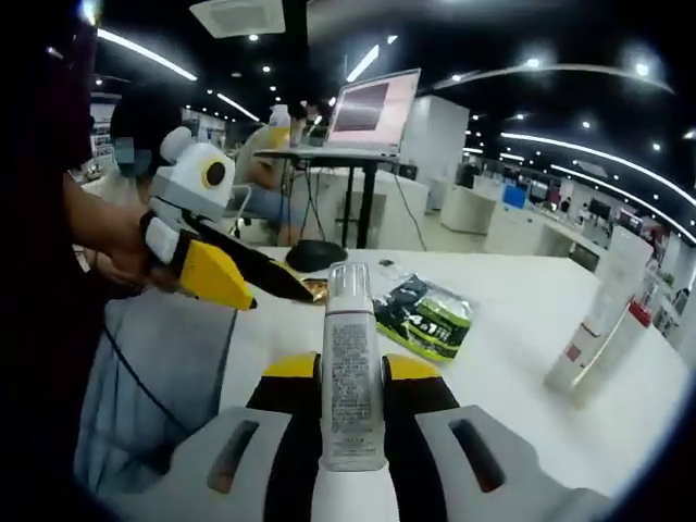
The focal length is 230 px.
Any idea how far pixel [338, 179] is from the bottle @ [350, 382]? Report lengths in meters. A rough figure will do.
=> 1.7 metres
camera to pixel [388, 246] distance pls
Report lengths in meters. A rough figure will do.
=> 2.1 metres
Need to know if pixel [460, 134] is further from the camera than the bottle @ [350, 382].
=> Yes
